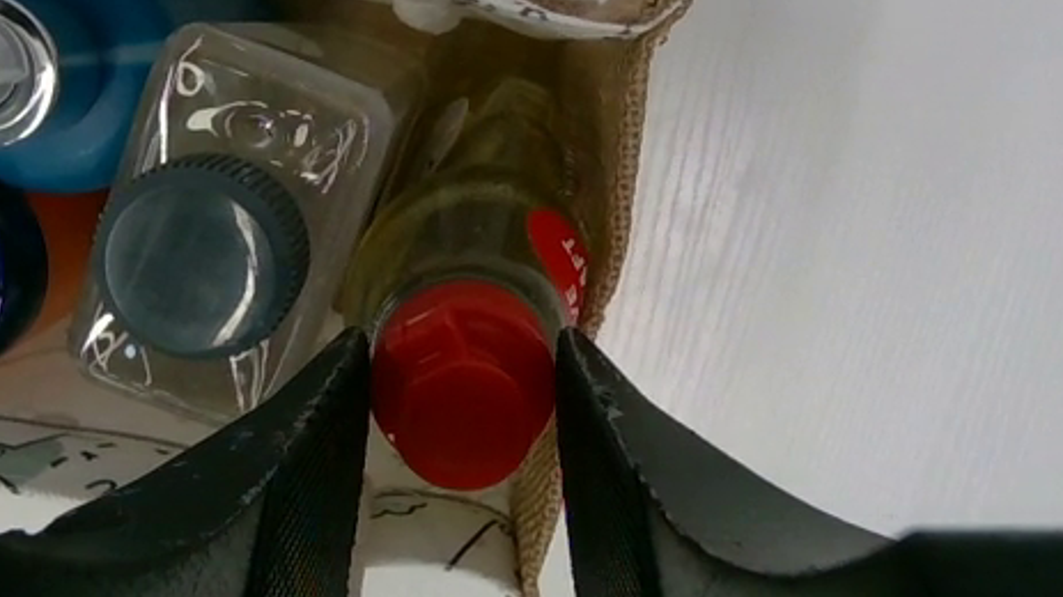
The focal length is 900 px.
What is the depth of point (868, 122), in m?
0.328
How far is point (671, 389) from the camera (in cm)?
34.8
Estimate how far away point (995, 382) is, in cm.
34.9
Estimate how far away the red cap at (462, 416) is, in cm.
13.3
